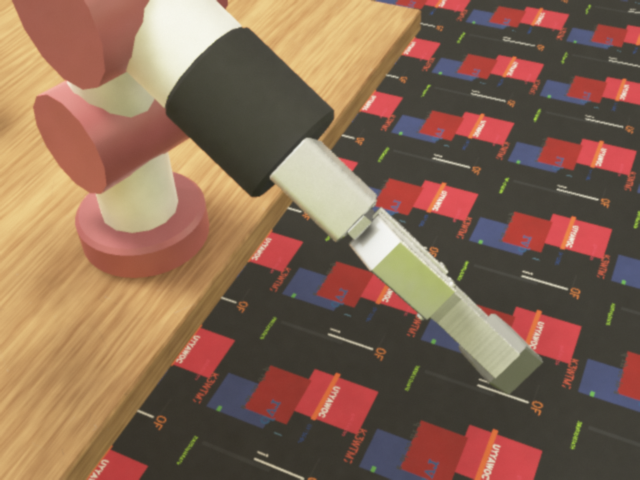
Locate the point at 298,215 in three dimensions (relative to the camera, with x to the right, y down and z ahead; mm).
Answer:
(-50, -57, 1898)

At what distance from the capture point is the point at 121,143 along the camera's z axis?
61.7 centimetres

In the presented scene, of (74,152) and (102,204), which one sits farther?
(102,204)

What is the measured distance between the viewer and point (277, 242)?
1835 millimetres

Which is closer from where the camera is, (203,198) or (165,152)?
(165,152)

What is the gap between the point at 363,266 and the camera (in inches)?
69.71

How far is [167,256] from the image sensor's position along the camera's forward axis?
697 mm

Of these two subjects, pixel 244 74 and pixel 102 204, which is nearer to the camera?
pixel 244 74

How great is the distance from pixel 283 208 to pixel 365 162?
1250 millimetres

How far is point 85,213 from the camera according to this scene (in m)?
0.720

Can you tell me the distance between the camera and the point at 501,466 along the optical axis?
4.626 ft

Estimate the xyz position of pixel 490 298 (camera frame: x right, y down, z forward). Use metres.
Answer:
(0.353, 0.121, 1.691)

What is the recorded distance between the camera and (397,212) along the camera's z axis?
1.893 meters

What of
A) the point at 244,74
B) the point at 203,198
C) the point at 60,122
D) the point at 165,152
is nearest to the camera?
the point at 244,74

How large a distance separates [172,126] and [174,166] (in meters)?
0.177

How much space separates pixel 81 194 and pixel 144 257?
147 millimetres

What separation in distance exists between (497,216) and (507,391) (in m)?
1.421

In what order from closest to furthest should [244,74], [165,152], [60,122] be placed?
[244,74], [60,122], [165,152]

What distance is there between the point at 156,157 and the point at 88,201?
0.104m

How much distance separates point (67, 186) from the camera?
80.4 centimetres

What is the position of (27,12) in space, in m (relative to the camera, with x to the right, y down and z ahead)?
(-0.171, -0.133, 0.479)

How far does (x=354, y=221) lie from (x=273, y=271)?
4.373 feet

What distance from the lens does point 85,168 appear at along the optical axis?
0.636 m
